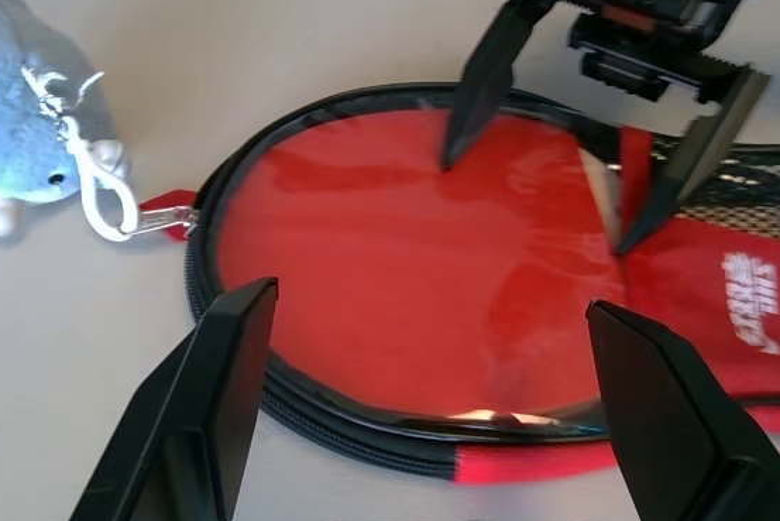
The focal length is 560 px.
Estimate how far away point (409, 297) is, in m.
0.204
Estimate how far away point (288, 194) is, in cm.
23.0
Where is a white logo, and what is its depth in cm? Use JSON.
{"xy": [751, 278], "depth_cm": 19.3}
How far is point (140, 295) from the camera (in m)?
0.215
